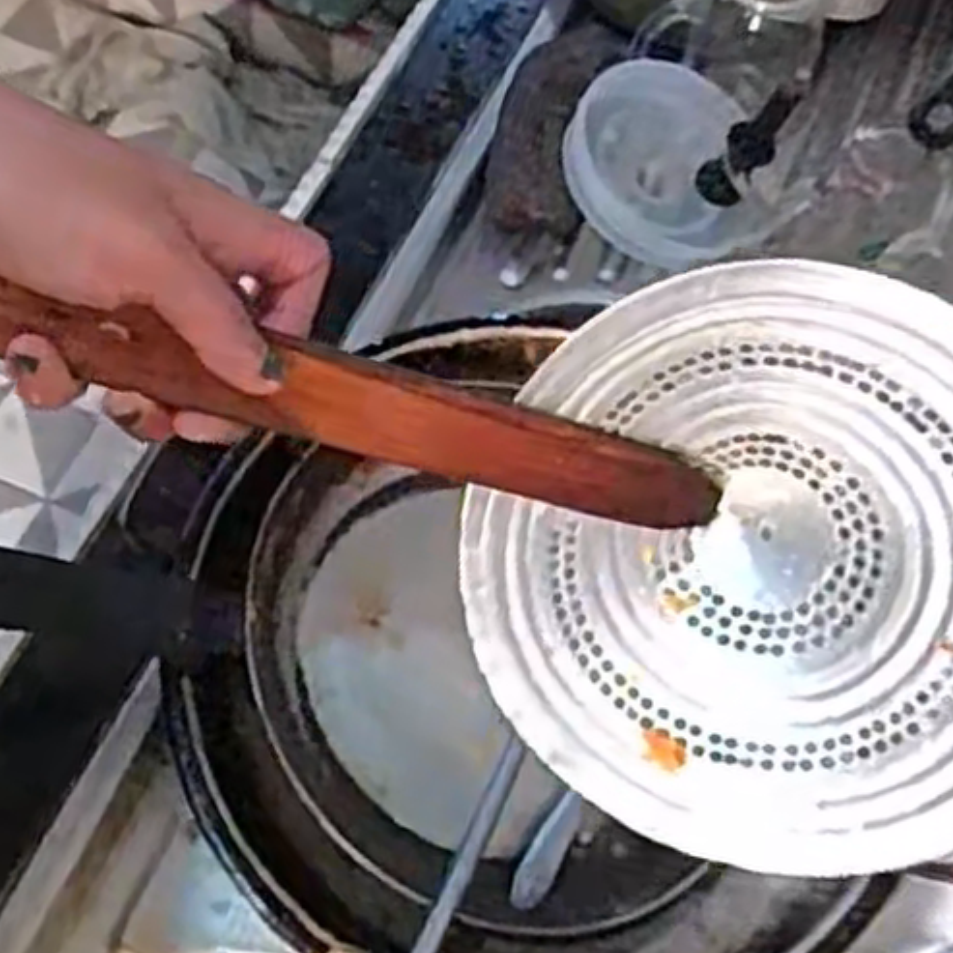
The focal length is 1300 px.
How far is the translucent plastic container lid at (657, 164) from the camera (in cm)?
69.5
